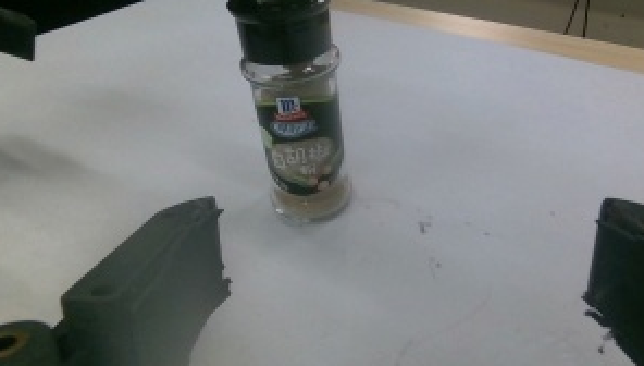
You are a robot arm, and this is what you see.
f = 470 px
<question>What depth would a depth sensor at the camera report for the spot at (x=79, y=151)? Use centimetres.</question>
<answer>31.3 cm</answer>
<question>Camera distance of the spot at (x=192, y=271)? Use centimetres.</question>
<answer>8.2 cm</answer>
<question>Can you tell how far the spot at (x=390, y=262) is from the camera? Use centimetres.</question>
<answer>20.8 cm</answer>
<question>distance camera the spot at (x=586, y=14)
Use centimetres.</question>
<answer>128.9 cm</answer>
<question>the depth at the spot at (x=451, y=129)? Use centimetres.</question>
<answer>28.8 cm</answer>
